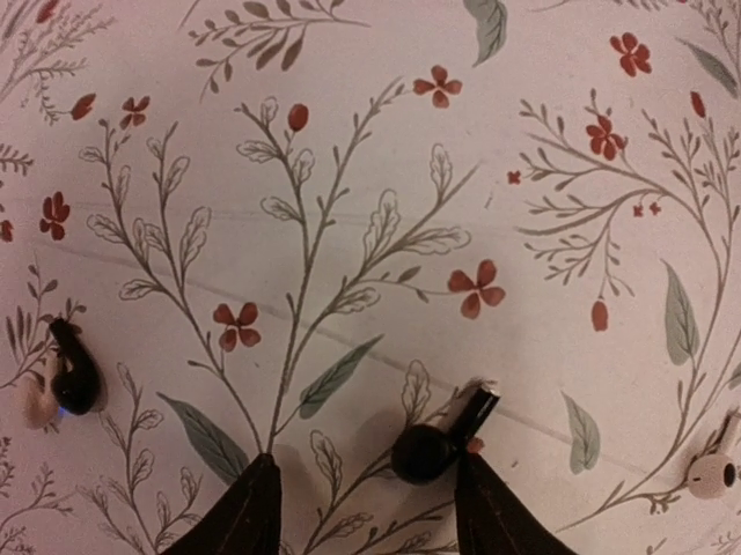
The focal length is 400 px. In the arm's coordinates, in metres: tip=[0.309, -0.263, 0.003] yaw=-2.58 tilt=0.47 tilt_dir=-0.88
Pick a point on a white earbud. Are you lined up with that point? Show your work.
White earbud: at (39, 407)
Going straight down, the gripper lands at: (369, 467)
Gap right in the image ≈ -0.109 m
Gap up in the image ≈ 0.006 m
Image right, in the arm's axes = (cos(yaw), sin(yaw)) = (cos(-2.58), sin(-2.58)) = (-0.846, -0.533)
Image up, in the arm's axes = (-sin(yaw), cos(yaw)) = (0.533, -0.846)
Move = gap right × image right + gap up × image up = -0.109 × (-0.846, -0.533) + 0.006 × (0.533, -0.846) = (0.095, 0.053) m
Target = tip + move = (0.309, -0.263) + (0.095, 0.053) = (0.404, -0.210) m
Length of the move = √(0.095² + 0.053²) = 0.109 m
Lined up (within 0.02 m)? 0.109 ≥ 0.02, so no
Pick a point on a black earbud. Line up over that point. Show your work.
Black earbud: at (425, 450)
Going straight down, the gripper lands at: (369, 467)
Gap right in the image ≈ 0.014 m
Gap up in the image ≈ 0.008 m
Image right, in the arm's axes = (cos(yaw), sin(yaw)) = (cos(-2.58), sin(-2.58)) = (-0.846, -0.533)
Image up, in the arm's axes = (-sin(yaw), cos(yaw)) = (0.533, -0.846)
Move = gap right × image right + gap up × image up = 0.014 × (-0.846, -0.533) + 0.008 × (0.533, -0.846) = (-0.008, -0.014) m
Target = tip + move = (0.309, -0.263) + (-0.008, -0.014) = (0.301, -0.277) m
Length of the move = √((-0.008)² + (-0.014)²) = 0.016 m
Lined up to begin with (within 0.02 m)? 0.016 < 0.02, so yes
